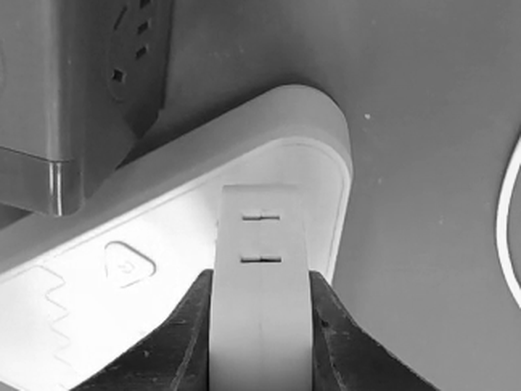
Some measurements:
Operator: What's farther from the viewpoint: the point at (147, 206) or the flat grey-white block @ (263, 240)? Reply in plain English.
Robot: Of the point at (147, 206) and the flat grey-white block @ (263, 240), the one farther from the camera is the point at (147, 206).
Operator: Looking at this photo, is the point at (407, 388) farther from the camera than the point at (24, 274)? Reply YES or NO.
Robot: NO
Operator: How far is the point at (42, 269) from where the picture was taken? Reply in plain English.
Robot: From the viewpoint of this photo, the point at (42, 269) is 0.173 metres away.
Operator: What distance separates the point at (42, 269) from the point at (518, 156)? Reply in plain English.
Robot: Taking depth into account, the point at (42, 269) and the point at (518, 156) are 0.134 metres apart.
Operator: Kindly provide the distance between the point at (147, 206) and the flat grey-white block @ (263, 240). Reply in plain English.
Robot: The straight-line distance between the point at (147, 206) and the flat grey-white block @ (263, 240) is 0.053 metres.
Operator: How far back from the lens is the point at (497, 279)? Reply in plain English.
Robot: Relative to the camera, the point at (497, 279) sits at a depth of 0.195 metres.
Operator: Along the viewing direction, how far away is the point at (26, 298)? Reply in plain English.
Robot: The point at (26, 298) has a depth from the camera of 0.179 metres.
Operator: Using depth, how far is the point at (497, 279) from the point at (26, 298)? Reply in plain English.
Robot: The actual distance between the point at (497, 279) and the point at (26, 298) is close to 0.141 metres.
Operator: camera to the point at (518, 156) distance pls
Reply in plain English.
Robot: The depth at the point at (518, 156) is 0.170 metres.
